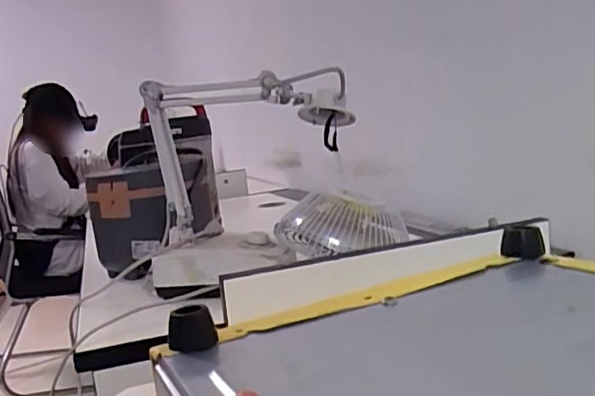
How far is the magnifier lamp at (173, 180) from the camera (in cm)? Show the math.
Edges: (157, 159), (355, 118)
True size ≈ 28.1 cm
Size in the image = √((355 − 157)² + (159 − 118)²) = 202 px
Focal length ≈ 580 px
Distance = focal length × true size / size in the image = 580 × 28.1 / 202 = 80.7 cm
